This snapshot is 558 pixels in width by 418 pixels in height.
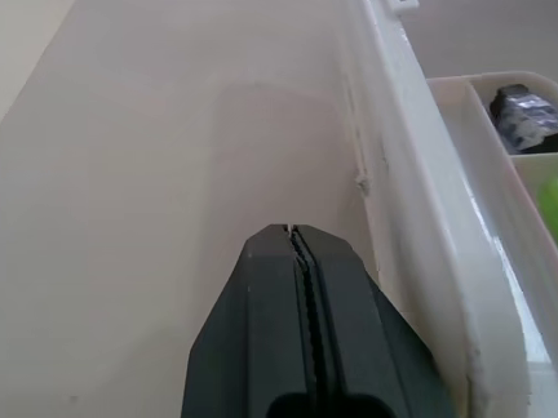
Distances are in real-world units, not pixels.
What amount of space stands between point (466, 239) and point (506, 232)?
145 mm

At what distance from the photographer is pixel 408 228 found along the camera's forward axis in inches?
3.49

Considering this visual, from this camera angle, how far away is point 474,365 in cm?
6.7

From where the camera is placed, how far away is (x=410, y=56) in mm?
112

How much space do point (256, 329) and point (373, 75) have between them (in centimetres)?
7.3

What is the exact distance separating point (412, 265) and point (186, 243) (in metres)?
0.141

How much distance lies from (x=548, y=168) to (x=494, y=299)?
16.9 centimetres

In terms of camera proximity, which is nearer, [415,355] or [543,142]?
[415,355]

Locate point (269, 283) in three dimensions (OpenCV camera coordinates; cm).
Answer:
(-0.2, 1.0, 7.2)

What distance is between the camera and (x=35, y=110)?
0.995 feet

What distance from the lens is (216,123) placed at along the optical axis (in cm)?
27.2

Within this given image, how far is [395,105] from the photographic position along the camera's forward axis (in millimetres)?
100

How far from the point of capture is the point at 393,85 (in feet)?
0.339

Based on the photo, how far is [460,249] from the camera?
0.073 m

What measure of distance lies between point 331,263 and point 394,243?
2.9 centimetres

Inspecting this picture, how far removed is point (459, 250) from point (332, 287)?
0.018 m

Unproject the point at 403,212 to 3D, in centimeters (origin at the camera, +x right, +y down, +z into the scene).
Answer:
(2.2, 0.1, 9.3)

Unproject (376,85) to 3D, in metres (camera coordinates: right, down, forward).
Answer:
(0.021, -0.027, 0.114)

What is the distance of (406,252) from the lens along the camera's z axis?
9.1 centimetres
